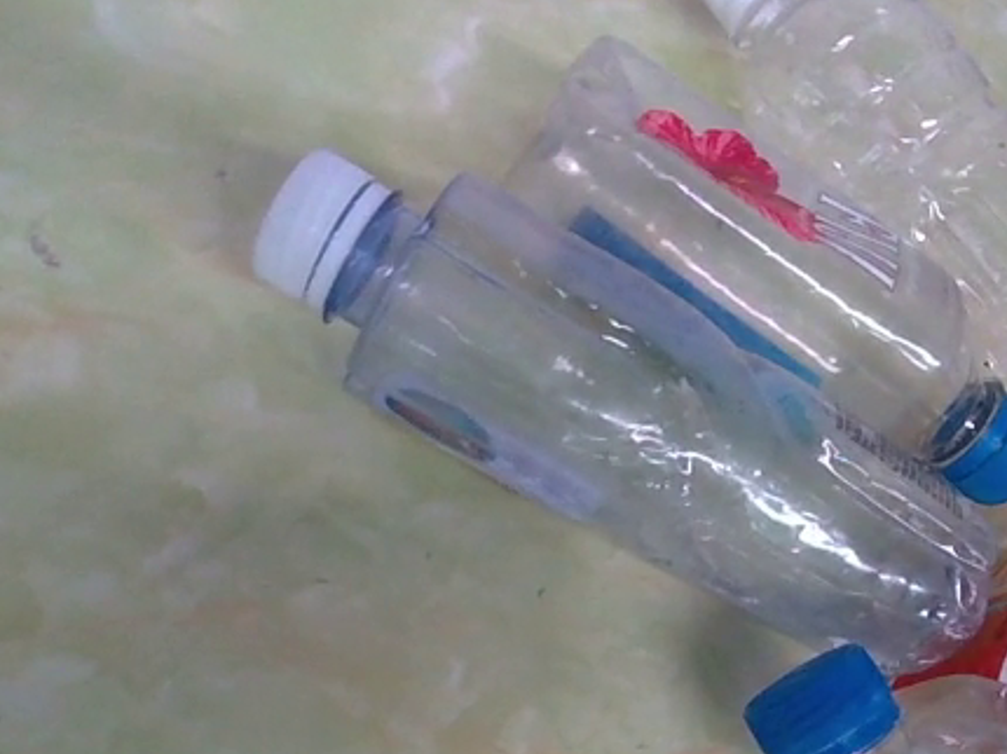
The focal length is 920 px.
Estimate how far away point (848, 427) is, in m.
0.21
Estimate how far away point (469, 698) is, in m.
0.21
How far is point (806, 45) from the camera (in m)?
0.28
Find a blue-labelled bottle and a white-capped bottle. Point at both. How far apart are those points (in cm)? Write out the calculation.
Blue-labelled bottle: pixel (511, 340), depth ~ 18.5 cm
White-capped bottle: pixel (860, 83), depth ~ 26.8 cm
Offset across the image ~ 13.0 cm
Depth offset = 26.8 - 18.5 = 8.3 cm
Straight-line distance = sqrt(offset across the image**2 + depth offset**2) = sqrt(13.0**2 + 8.3**2) = 15.4 cm
